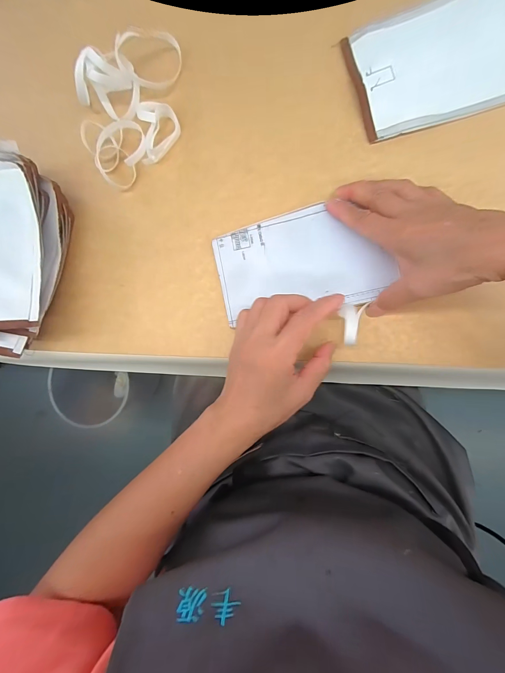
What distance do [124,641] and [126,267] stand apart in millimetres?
322

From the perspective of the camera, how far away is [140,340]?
0.343m

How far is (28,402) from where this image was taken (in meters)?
1.709

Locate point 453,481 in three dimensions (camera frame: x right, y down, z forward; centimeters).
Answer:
(25.6, 18.5, 37.5)

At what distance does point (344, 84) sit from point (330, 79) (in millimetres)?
16

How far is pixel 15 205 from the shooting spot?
0.316 m

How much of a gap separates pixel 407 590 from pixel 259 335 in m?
0.193

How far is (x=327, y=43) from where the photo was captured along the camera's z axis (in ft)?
1.055

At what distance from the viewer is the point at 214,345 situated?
327 mm

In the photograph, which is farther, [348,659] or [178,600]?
[178,600]

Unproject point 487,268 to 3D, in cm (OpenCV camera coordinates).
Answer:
(16.7, -4.9, 21.0)

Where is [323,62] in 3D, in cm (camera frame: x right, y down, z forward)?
(7.7, -30.0, 32.3)

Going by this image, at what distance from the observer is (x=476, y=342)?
29.2cm

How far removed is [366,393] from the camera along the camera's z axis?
16.72 inches

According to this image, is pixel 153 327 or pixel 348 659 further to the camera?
pixel 153 327

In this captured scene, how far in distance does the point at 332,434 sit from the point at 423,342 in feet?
0.498

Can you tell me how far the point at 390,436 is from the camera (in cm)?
39.6

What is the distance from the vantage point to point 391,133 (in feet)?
1.016

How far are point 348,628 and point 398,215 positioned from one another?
0.962 feet

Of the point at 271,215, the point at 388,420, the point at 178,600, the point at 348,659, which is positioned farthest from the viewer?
the point at 388,420

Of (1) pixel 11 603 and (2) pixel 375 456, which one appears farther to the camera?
(2) pixel 375 456

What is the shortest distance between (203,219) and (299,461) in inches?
11.84

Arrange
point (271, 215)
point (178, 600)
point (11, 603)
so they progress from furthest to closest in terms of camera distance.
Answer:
point (271, 215) > point (11, 603) > point (178, 600)
